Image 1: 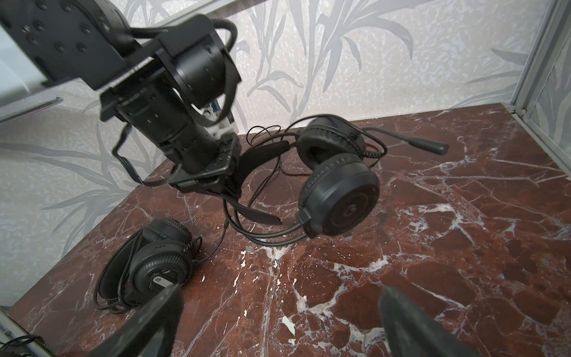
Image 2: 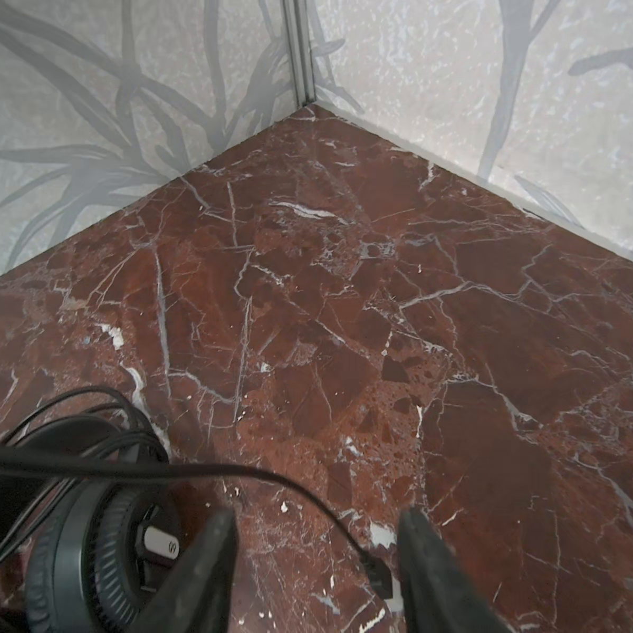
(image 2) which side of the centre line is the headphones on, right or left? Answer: left
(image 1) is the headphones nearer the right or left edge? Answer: left
